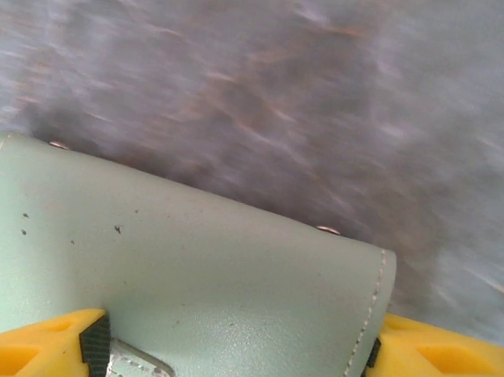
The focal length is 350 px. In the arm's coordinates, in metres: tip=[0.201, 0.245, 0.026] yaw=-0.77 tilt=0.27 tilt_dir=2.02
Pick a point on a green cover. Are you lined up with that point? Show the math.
Green cover: pixel (259, 307)
Going straight down, the gripper lands at: (227, 323)
Error right in the picture ≈ 0.010 m
Error up in the picture ≈ 0.014 m
Picture right, in the arm's axes = (cos(yaw), sin(yaw)) = (cos(-0.77), sin(-0.77)) = (0.718, -0.696)
Picture up, in the arm's axes = (-sin(yaw), cos(yaw)) = (0.696, 0.718)
Move = error right × picture right + error up × picture up = 0.010 × (0.718, -0.696) + 0.014 × (0.696, 0.718) = (0.017, 0.003) m
Goal = tip + move = (0.201, 0.245) + (0.017, 0.003) = (0.218, 0.248) m
Distance to move = √(0.017² + 0.003²) = 0.017 m
Lined up (within 0.02 m)? 0.017 < 0.02, so yes
